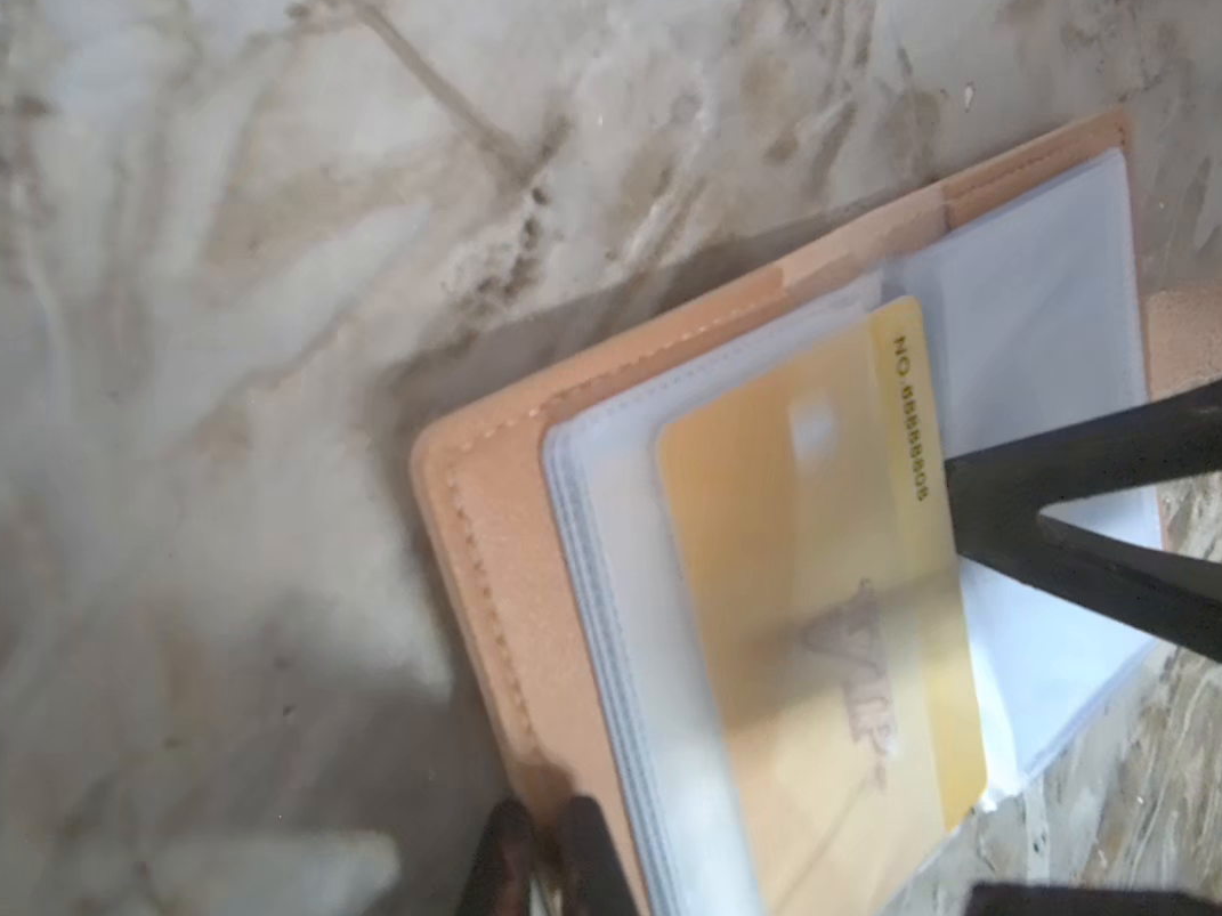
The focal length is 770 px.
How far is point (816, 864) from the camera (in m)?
0.119
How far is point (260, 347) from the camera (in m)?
0.079
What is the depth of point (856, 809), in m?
0.122
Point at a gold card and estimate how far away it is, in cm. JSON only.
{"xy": [803, 470], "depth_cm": 11.3}
